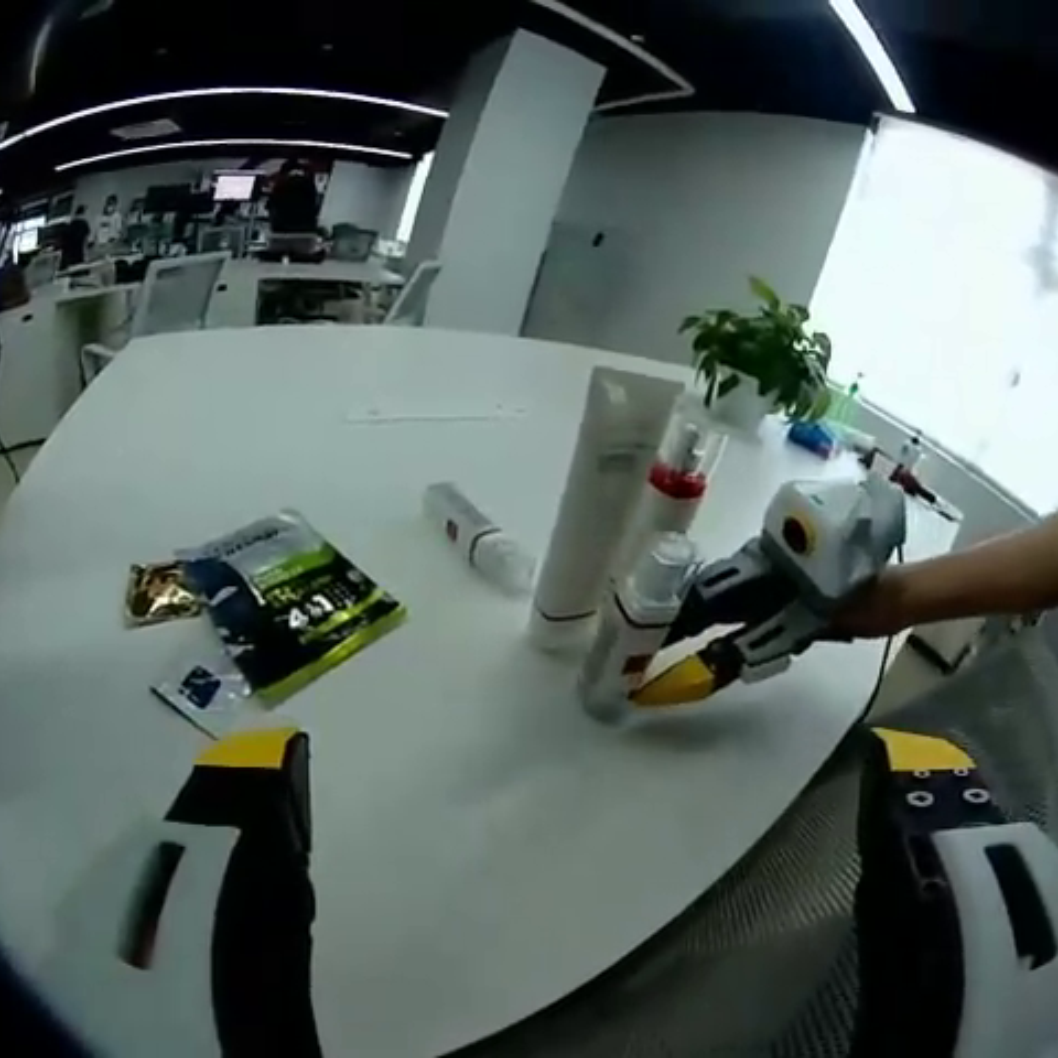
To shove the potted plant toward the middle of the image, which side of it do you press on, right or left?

right

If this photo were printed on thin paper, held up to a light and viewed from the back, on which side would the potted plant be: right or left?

left

